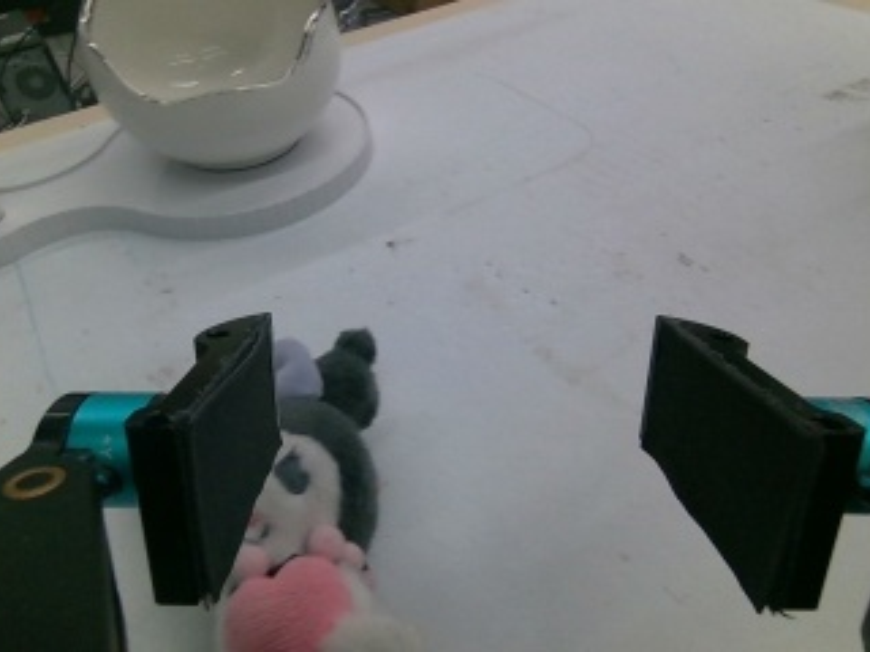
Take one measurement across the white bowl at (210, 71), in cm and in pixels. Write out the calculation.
Physical size ≈ 12.3 cm
Edge pixels: (91, 84), (335, 84)
Size in the image = 335 - 91 = 244 px
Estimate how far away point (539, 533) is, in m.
0.193
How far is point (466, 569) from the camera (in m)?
0.186
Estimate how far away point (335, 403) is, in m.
0.192
